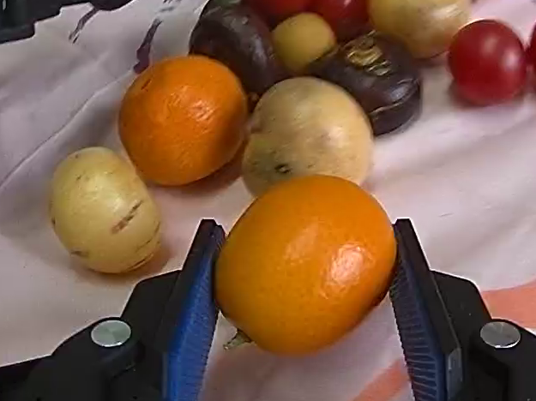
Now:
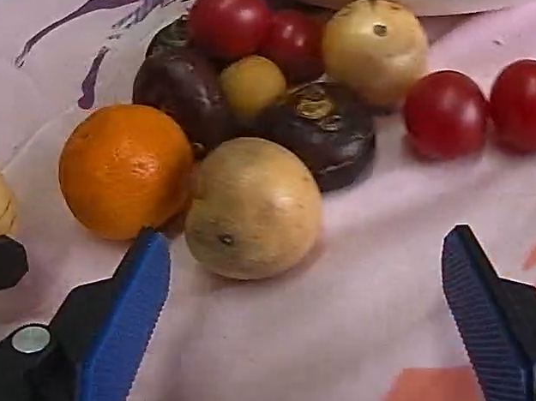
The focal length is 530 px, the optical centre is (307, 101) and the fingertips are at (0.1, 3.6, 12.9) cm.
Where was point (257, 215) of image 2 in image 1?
[312, 144]
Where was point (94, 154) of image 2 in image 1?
[153, 100]
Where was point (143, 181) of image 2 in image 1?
[201, 123]
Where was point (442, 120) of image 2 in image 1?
[484, 65]
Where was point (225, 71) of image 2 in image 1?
[277, 28]
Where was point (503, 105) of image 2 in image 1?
out of view
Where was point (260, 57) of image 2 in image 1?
[310, 14]
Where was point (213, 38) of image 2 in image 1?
out of view
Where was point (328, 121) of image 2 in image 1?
[377, 67]
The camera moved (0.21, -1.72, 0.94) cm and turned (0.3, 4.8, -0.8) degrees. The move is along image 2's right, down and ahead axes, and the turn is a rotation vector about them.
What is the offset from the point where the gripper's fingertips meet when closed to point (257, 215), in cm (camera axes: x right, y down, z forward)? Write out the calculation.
Match in image 1: (312, 144)
Lens distortion: small
With the camera's turn undone = (312, 144) rotated by (-0.3, -4.8, 0.8) degrees = (267, 147)
Disparity in y = 147 − 215 = -68 px
Pixels from centre = 147 − 101 = 46 px
Depth = (focal length × move down − pixels from centre × move ahead) ÷ disparity = (530 × (-1.72) − 46 × 0.94) ÷ (-68) = (-911.6 − 43.24) ÷ (-68) = -954.84 ÷ (-68) = 14.0 cm
Right of the camera = (x − centre x) × depth ÷ focal length = (257 − 307) × 14.0 ÷ 530 = -1.3 cm
Down from the camera = (y − centre y) × depth ÷ focal length = (215 − 101) × 14.0 ÷ 530 = 3.0 cm
Offset = (right, down, depth) − fingertips = (-1.3, 3.0, 14.0) − (0.1, 3.6, 12.9) = (-1.4, -0.6, 1.1) cm
Would the fingertips close on that exact spot? maybe
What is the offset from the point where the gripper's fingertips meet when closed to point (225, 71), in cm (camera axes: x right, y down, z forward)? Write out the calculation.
Match in image 1: (277, 28)
Lens distortion: small
With the camera's turn undone = (277, 28) rotated by (-0.3, -4.8, 0.8) degrees = (233, 30)
Disparity in y = 30 − 71 = -41 px
Pixels from centre = 30 − 101 = -71 px
Depth = (focal length × move down − pixels from centre × move ahead) ÷ disparity = (530 × (-1.72) − (-71) × 0.94) ÷ (-41) = (-911.6 − (-66.74)) ÷ (-41) = -844.86 ÷ (-41) = 20.6 cm
Right of the camera = (x − centre x) × depth ÷ focal length = (225 − 307) × 20.6 ÷ 530 = -3.2 cm
Down from the camera = (y − centre y) × depth ÷ focal length = (71 − 101) × 20.6 ÷ 530 = -1.2 cm
Offset = (right, down, depth) − fingertips = (-3.2, -1.2, 20.6) − (0.1, 3.6, 12.9) = (-3.3, -4.8, 7.7) cm
Would the fingertips close on that exact spot? no
